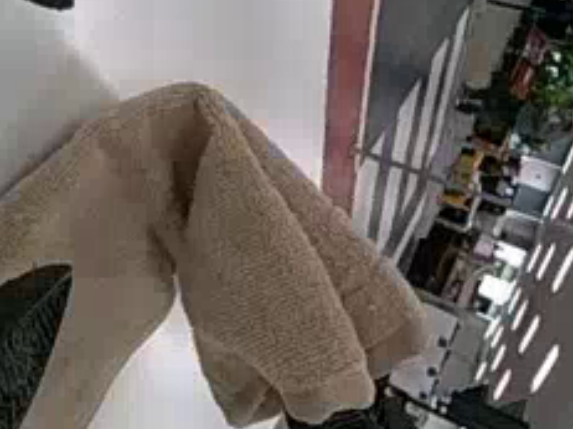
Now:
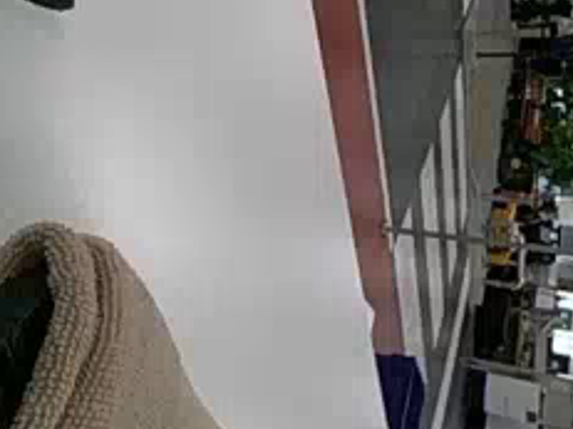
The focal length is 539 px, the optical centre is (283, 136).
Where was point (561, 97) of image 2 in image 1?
[557, 62]
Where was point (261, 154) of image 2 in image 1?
[257, 51]
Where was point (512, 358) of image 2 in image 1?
[439, 290]
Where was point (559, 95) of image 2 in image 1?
[555, 59]
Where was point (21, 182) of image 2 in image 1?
[47, 28]
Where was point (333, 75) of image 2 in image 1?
out of view
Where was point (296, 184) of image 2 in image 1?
[283, 86]
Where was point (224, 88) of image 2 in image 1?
out of view
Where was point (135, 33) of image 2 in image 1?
out of view
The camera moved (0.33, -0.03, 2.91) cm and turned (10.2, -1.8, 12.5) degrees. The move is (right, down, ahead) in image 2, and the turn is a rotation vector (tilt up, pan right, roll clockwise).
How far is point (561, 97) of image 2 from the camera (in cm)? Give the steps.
Same point in image 1: (557, 62)
Lens distortion: small
Corrected for the turn = (557, 62) rotated by (-10.2, 1.8, -12.5) degrees = (561, 98)
Parallax in y = 98 - 97 = 1 px, too small to triangulate
Depth by eye ~ 880.2 cm
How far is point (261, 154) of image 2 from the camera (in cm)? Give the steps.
Same point in image 1: (257, 51)
Lens distortion: small
Corrected for the turn = (257, 51) rotated by (-10.2, 1.8, -12.5) degrees = (267, 153)
Parallax in x = 267 - 261 = 6 px, too small to triangulate
Depth by eye ~ 36.4 cm
